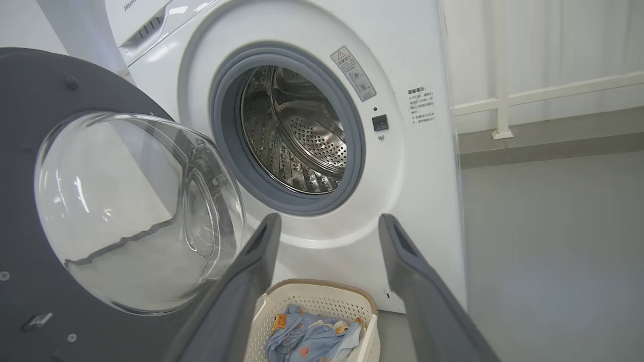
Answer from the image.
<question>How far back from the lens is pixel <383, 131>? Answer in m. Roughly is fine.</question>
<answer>About 0.36 m.</answer>
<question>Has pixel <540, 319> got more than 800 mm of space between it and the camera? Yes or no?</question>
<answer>No.</answer>
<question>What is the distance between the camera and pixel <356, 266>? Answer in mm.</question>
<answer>About 499 mm.</answer>
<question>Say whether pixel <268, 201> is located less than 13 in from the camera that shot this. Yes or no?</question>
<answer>No.</answer>
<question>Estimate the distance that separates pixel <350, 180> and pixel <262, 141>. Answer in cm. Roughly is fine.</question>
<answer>About 27 cm.</answer>
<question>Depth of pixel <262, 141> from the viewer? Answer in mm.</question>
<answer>About 590 mm.</answer>
